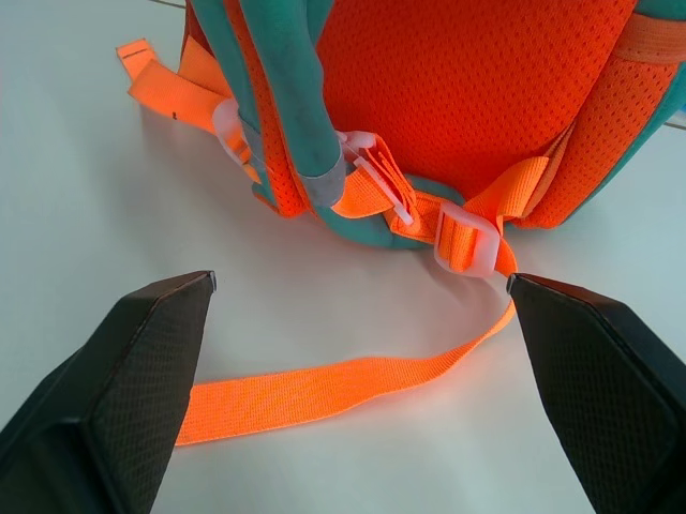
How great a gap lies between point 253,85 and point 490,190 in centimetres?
10.3

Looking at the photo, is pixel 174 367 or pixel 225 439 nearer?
pixel 174 367

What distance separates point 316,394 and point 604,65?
0.479 feet

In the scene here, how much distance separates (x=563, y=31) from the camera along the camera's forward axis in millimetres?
129

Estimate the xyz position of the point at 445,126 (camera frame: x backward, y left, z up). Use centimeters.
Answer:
(-16.6, -4.3, 5.1)

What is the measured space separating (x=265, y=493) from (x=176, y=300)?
88 mm

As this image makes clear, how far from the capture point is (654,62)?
5.08 inches

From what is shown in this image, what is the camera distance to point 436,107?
16.2 centimetres

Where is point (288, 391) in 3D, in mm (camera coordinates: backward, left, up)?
(-151, 17, -48)

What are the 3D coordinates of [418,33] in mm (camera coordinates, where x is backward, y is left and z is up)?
(-145, -28, 77)

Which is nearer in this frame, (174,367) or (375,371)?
(174,367)

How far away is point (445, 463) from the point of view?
139mm

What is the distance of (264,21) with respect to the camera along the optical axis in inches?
3.69

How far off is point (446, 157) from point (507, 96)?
0.115ft

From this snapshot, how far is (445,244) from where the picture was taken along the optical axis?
0.175 metres

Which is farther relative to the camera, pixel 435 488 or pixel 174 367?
pixel 435 488

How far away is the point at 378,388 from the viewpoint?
0.151 meters

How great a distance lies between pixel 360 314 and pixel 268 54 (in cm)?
11.1

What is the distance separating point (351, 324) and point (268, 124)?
87mm

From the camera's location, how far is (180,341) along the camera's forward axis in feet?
0.261

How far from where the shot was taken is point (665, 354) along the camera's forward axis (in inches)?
2.44
